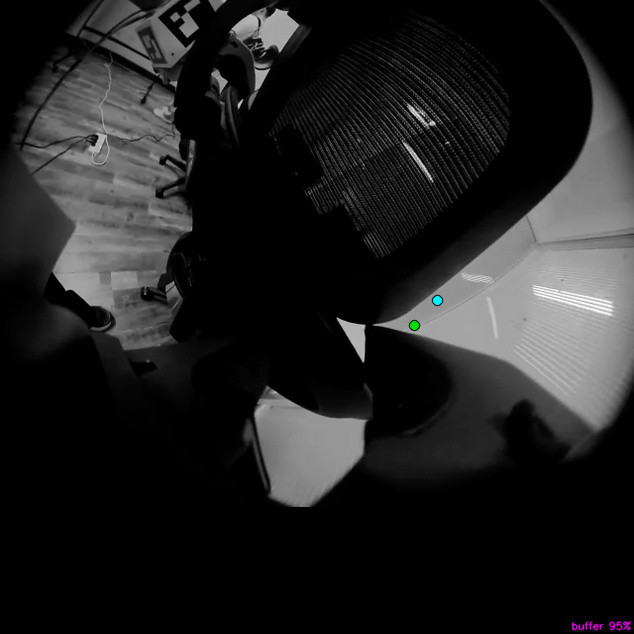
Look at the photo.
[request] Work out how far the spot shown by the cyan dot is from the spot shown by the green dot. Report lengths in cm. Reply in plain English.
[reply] The distance is about 23.9 centimeters.
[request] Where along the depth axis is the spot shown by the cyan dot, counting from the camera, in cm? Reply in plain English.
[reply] Maybe 85.1 centimeters.
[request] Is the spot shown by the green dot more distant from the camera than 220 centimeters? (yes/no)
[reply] no
